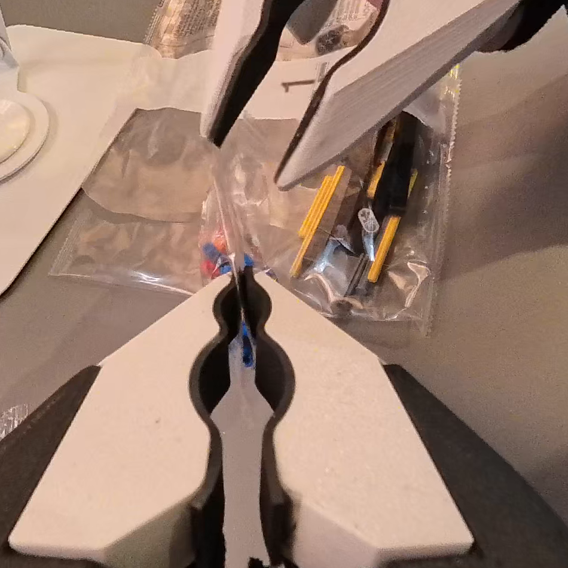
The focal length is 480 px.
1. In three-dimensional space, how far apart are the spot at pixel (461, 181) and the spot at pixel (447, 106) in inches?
2.0 inches.
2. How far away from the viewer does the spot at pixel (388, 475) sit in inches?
2.8 inches.
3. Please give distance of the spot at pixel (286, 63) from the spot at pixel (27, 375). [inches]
9.0 inches.
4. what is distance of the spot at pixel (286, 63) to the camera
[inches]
11.7 inches.
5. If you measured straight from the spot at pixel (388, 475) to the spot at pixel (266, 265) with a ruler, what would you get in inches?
7.2 inches.
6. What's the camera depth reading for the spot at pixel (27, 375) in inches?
9.0 inches.
